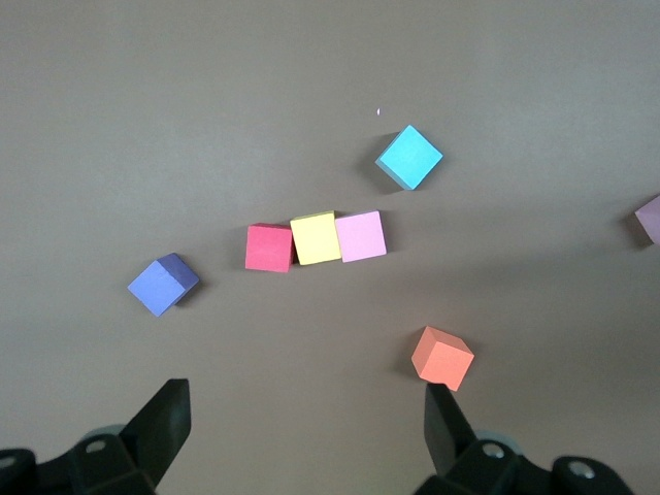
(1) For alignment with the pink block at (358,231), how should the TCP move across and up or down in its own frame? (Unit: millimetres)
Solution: To center the pink block at (358,231) on the tool axis, the gripper moves 43 millimetres to the right and 57 millimetres up.
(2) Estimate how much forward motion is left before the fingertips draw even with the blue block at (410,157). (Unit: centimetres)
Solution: The blue block at (410,157) is 37.7 centimetres ahead.
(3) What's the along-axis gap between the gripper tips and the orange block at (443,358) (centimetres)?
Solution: About 39.3 centimetres.
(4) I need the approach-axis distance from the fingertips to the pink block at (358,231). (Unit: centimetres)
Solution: About 38.0 centimetres, forward only.
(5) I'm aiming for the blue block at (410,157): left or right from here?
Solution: I'd say right.
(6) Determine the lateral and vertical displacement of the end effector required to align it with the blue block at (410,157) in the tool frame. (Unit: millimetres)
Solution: The sideways and vertical offset from the gripper's axis to the blue block at (410,157) is 112 millimetres to the right and 155 millimetres up.
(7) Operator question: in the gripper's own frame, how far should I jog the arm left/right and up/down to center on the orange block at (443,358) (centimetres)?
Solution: The gripper should go 16.7 centimetres to the right and 12.4 centimetres down.
